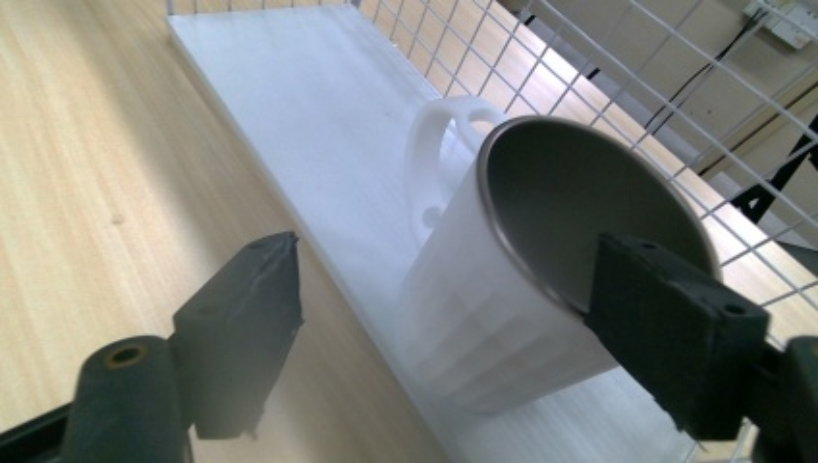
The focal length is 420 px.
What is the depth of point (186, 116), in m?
0.255
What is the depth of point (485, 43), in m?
0.410
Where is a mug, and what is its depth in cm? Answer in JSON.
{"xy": [494, 342], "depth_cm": 13.4}
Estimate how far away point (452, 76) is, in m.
0.315
